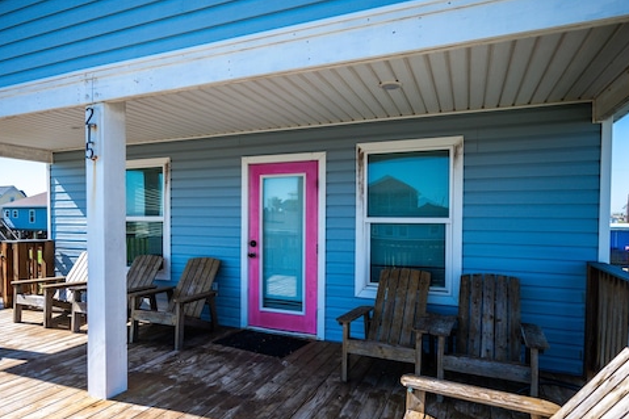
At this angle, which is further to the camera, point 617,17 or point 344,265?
point 344,265

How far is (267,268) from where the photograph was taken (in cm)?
479

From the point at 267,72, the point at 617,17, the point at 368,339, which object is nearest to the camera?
the point at 617,17

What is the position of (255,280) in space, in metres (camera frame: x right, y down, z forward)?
(-0.71, 0.85, 4.82)

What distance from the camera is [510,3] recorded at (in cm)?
200

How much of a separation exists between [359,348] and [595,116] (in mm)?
2690

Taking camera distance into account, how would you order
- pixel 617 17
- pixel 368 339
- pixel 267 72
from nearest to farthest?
1. pixel 617 17
2. pixel 267 72
3. pixel 368 339

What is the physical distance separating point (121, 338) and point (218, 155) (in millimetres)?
2609

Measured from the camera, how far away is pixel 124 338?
3032 mm

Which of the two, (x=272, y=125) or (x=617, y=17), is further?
(x=272, y=125)

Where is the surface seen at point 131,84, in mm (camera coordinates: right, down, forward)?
(-1298, -882, 2856)

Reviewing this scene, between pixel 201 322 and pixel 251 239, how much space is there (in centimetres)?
110

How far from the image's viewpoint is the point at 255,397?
300cm

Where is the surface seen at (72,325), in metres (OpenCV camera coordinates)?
(-2.84, 1.36, 4.59)

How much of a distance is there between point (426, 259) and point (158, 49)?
3.02 m

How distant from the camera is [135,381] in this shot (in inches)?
127

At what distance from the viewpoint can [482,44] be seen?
2120 millimetres

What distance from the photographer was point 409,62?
2.68 meters

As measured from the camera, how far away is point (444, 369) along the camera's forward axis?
3.24 metres

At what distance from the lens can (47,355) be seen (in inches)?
149

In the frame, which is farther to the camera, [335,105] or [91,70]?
[335,105]

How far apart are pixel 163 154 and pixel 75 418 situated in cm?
351

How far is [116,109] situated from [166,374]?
221 cm
